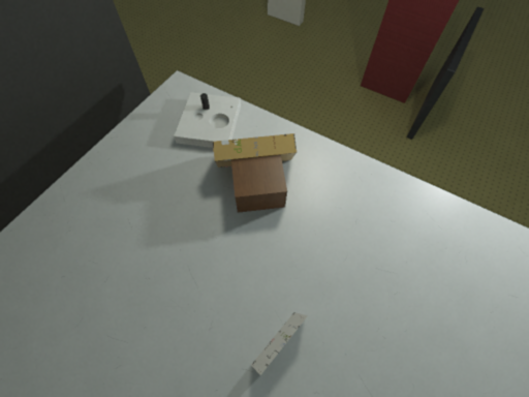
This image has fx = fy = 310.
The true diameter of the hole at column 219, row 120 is 0.04 m.
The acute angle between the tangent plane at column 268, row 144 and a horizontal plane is 25°.
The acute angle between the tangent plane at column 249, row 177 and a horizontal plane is 0°.
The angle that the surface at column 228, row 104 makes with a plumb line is 90°.
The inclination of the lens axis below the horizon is 61°.
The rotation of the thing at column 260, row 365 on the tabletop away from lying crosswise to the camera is 48°.
